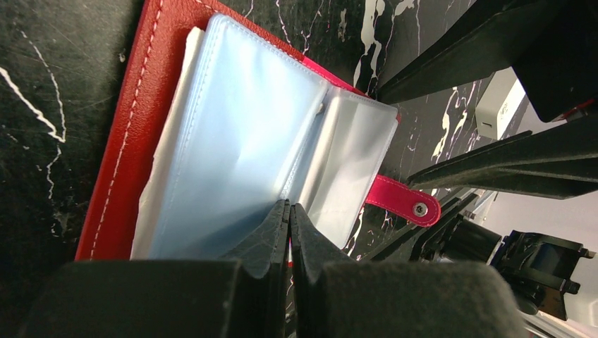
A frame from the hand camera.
Q1. Point (75, 157) or point (538, 20): which one is nearer the camera?
A1. point (75, 157)

Q2. From the camera's viewpoint, is point (296, 104) closer in than point (341, 188)? Write 1 for yes and 0 for no.
A2. 1

Q3. How far does point (521, 108) lie from the point of view of this shot? Give it in m. A rough figure will do.
A3. about 0.49 metres

Q4. What is the distance between the camera and point (496, 96)? Give it in m. A rough figure will do.
A4. about 0.31 metres

